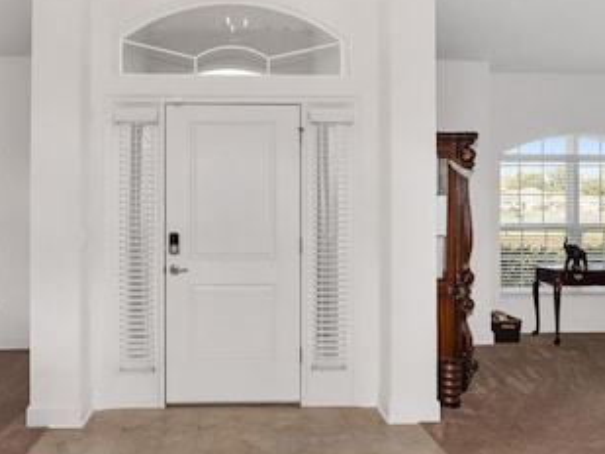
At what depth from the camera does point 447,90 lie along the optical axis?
5876mm

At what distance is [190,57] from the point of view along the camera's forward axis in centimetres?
383

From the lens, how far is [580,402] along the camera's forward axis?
166 inches

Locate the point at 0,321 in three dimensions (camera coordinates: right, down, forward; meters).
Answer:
(-2.93, 0.92, 5.34)

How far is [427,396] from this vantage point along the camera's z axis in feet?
12.2

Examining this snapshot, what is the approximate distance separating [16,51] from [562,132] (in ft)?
18.4

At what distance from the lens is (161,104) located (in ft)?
12.3

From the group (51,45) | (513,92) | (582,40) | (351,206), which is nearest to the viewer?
(51,45)

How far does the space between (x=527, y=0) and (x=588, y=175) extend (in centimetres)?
296

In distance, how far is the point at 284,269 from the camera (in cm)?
390

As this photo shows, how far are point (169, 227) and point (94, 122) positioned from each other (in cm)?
85

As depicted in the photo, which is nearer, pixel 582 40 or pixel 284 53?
pixel 284 53

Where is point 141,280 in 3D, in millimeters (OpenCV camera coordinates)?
(-1077, 354, 3757)

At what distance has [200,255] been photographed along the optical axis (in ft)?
12.5

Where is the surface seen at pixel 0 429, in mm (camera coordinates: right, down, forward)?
(-1825, 1220, 3344)

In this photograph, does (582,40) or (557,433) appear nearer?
(557,433)

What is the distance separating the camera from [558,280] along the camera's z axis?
6.04 m

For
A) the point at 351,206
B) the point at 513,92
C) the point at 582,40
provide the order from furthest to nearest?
the point at 513,92
the point at 582,40
the point at 351,206

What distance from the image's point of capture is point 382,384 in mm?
3833

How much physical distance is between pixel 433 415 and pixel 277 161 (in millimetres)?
1887

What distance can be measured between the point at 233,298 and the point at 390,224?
3.72 ft

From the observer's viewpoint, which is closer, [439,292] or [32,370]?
[32,370]

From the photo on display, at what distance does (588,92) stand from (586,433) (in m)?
4.11
